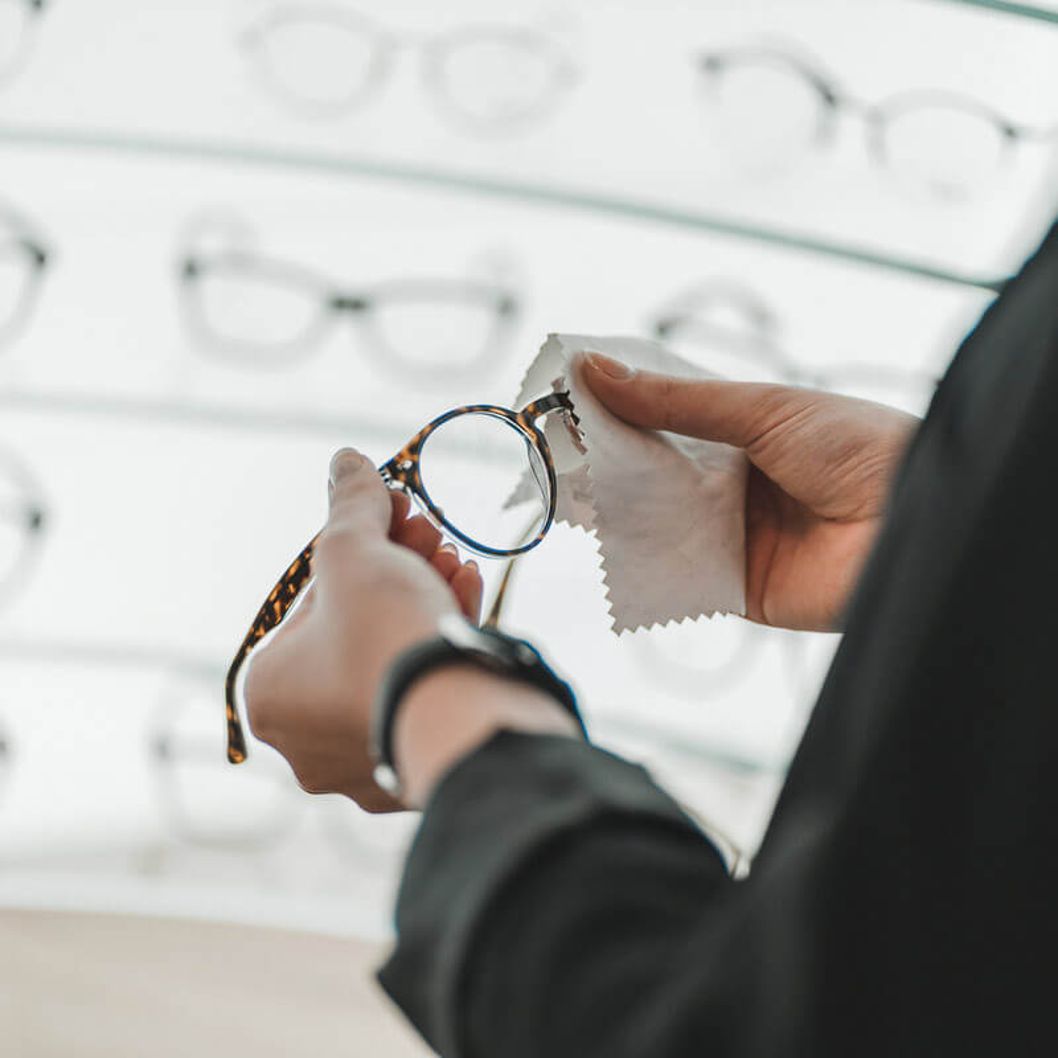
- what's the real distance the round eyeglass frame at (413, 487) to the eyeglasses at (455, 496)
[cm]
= 1.9
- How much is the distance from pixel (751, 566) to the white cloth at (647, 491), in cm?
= 7.1
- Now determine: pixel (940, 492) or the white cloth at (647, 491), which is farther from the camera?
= white cloth at (647, 491)
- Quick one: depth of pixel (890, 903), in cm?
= 30.5
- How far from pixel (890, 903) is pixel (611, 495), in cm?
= 24.5
